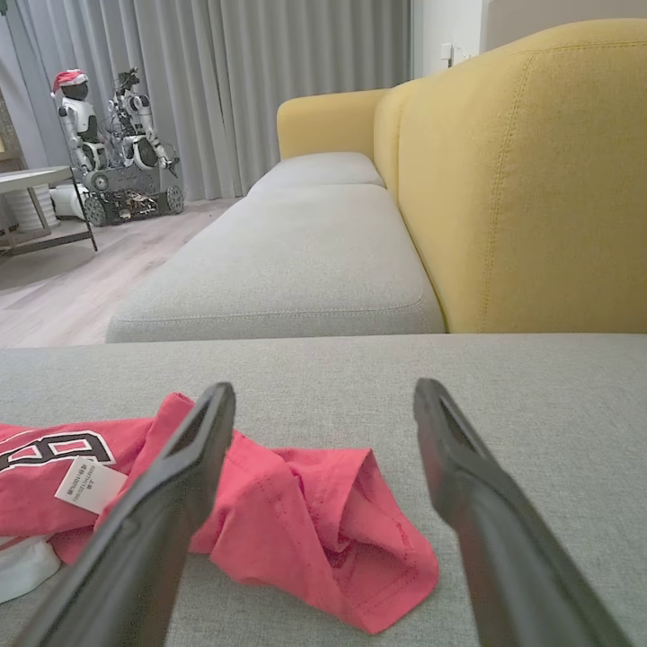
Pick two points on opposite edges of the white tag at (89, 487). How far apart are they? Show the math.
Actual size: about 2.6 cm
Endpoints: (81, 506), (100, 465)
Size in the image = sqrt((100 - 81)^2 + (506 - 465)^2) = 45 px
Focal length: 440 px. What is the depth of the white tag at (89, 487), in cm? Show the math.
Distance = focal length * actual size / size in the image = 440 * 2.6 / 45 = 25.4 cm
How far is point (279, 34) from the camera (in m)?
3.194
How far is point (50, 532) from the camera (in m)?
0.252
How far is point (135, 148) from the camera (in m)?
3.193
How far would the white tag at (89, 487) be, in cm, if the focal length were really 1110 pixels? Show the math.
Distance = focal length * actual size / size in the image = 1110 * 2.6 / 45 = 64.1 cm
